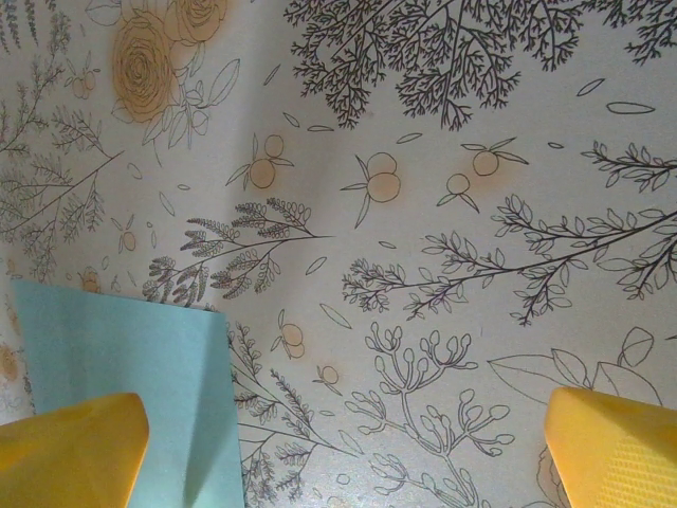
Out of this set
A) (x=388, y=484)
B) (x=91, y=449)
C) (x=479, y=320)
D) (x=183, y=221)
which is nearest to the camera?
(x=91, y=449)

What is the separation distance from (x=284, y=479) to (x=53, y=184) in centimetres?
19.4

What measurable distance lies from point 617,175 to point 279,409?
139 mm

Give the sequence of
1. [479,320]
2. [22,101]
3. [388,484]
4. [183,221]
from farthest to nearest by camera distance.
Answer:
[22,101], [183,221], [388,484], [479,320]

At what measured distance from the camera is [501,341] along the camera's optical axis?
0.117 m

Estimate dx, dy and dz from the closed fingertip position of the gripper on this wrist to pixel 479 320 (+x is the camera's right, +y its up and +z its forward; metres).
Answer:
(0.039, 0.016, 0.025)

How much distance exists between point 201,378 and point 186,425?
0.031 metres

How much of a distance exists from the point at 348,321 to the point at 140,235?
11.3cm

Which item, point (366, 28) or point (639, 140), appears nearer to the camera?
point (639, 140)

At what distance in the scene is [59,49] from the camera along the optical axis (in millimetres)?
199

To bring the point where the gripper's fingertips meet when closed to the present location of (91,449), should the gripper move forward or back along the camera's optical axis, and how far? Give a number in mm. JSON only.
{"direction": "back", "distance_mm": 19}

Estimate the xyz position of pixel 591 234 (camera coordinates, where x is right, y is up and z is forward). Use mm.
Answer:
(62, 5, 101)

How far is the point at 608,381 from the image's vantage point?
0.344ft

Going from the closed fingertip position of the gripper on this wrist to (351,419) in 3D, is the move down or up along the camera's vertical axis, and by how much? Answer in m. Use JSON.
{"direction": "down", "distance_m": 0.024}

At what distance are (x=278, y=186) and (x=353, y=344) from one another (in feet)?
0.200

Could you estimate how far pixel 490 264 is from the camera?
11.5cm

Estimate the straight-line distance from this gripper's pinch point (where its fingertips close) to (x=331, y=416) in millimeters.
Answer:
64

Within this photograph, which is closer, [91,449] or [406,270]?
[91,449]

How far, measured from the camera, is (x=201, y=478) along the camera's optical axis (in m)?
0.200

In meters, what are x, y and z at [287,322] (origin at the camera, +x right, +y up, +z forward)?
(-0.020, -0.026, 0.155)

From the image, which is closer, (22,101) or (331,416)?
(331,416)

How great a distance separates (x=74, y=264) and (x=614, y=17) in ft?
0.834

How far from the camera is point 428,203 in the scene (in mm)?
120

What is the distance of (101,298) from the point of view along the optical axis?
0.714 feet

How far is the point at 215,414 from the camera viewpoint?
186 millimetres

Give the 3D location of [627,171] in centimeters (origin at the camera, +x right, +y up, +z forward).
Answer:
(6.7, 1.9, 9.5)

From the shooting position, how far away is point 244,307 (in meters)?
0.165
